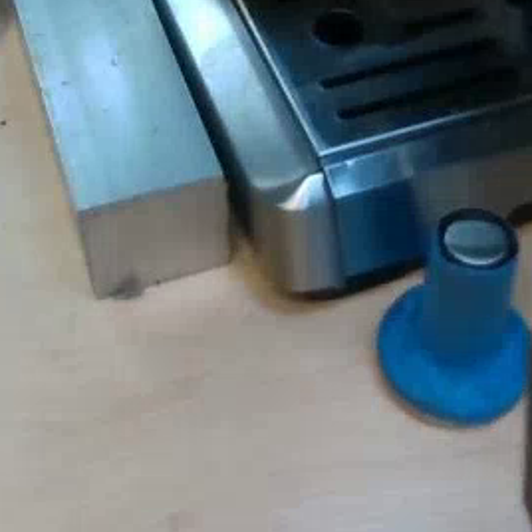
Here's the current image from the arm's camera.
(1) What's the camera's distance to the blue tamper (cm)?
Solution: 36.8cm
(2) Exceeds 3cm in width: the blue tamper? Reply YES or NO.
Solution: YES
(3) What distance separates the blue tamper at x=455, y=328 from the metal bar at x=76, y=48 (cm)?
Solution: 17.2cm
(4) How far does the camera sit from the metal bar (cm)?
Solution: 44.5cm
